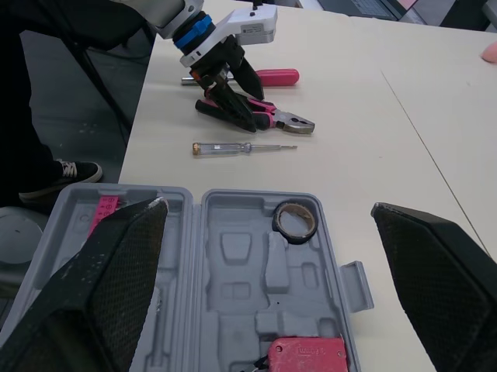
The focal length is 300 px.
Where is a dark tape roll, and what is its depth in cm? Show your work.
Position in the image: (293, 208)
Edge pixels: (276, 208), (311, 236)
Apparent span = sqrt((311 - 276)**2 + (236 - 208)**2) = 45 px
True span ~ 4.2 cm
Depth = focal length * true span / apparent span = 300 * 4.2 / 45 = 28.0 cm
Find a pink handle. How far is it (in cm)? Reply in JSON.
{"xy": [278, 77], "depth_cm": 44.0}
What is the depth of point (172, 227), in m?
0.28
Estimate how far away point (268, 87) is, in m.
0.45
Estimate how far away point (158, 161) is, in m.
0.34
